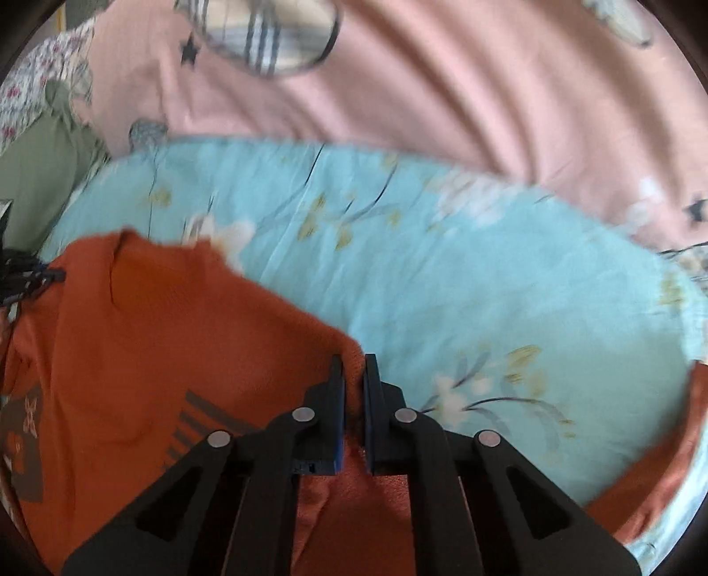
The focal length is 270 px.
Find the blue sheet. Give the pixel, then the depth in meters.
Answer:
(442, 275), 0.168 meters

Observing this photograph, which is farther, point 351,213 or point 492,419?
point 351,213

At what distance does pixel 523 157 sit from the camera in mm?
167

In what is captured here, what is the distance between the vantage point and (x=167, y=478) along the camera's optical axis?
0.145 ft

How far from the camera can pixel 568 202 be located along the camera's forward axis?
16.8 centimetres

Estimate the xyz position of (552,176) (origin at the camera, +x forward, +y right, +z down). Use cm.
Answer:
(16.7, 16.6, -9.7)

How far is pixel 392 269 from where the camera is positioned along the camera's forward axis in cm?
17.6

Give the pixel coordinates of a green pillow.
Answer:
(40, 177)

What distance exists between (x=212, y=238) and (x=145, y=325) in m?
0.095

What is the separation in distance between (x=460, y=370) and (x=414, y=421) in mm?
75

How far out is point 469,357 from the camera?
13.8 cm

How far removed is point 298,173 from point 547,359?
0.782 ft

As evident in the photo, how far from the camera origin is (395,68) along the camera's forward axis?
0.493ft

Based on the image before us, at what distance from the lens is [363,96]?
179 mm

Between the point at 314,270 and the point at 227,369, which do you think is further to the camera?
the point at 314,270

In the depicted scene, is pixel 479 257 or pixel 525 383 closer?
pixel 525 383

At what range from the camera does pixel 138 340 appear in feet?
0.531

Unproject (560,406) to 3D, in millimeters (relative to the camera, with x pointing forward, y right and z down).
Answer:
(111, 118, 64)

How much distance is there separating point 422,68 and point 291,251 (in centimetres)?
17.2
